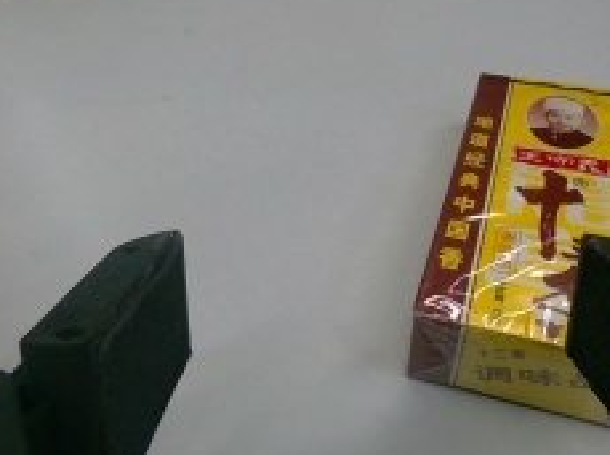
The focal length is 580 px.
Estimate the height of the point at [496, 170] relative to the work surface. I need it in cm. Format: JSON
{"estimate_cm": 2.4}
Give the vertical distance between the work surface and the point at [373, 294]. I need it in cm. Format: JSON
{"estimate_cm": 0.0}
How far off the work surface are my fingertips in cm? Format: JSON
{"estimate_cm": 4.0}
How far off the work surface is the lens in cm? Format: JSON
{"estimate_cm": 12.3}
